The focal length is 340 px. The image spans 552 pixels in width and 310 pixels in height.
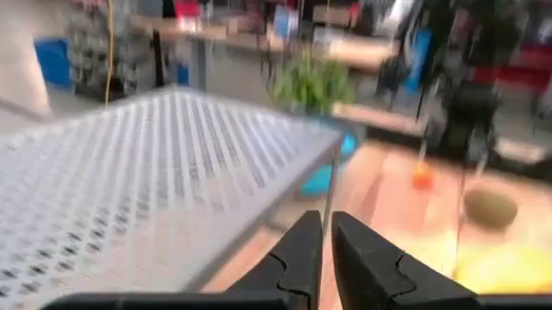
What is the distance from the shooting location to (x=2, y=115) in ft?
9.38

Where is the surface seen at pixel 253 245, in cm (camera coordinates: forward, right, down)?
(42.1, -2.7, 11.2)

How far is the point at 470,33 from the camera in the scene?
51.2 centimetres

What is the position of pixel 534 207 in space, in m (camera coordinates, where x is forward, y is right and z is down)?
(0.527, 0.424, 0.085)

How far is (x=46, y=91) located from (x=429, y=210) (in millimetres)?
3866

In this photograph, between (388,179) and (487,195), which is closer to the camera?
(487,195)

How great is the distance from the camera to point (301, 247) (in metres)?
0.08

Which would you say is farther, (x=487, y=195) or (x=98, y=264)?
(x=487, y=195)

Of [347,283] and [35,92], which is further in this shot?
[35,92]

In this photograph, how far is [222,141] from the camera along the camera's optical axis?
0.32 meters

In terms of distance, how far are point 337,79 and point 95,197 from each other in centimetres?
54.7

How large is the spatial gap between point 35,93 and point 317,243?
4019 millimetres

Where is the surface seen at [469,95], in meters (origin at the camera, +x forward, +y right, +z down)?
(0.588, 0.342, -0.106)

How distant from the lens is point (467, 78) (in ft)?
1.93

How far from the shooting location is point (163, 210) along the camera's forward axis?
0.726 feet

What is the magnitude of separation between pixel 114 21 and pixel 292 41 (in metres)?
1.53

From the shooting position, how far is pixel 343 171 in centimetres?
60.3

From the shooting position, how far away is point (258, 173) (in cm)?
27.0

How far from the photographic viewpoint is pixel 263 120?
1.212ft

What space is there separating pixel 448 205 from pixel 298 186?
1.184 ft

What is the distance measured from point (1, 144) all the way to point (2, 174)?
0.05 metres

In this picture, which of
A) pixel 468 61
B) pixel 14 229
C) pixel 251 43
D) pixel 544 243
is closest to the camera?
pixel 14 229

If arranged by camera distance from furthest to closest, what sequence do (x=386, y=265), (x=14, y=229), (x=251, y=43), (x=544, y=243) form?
1. (x=251, y=43)
2. (x=544, y=243)
3. (x=14, y=229)
4. (x=386, y=265)
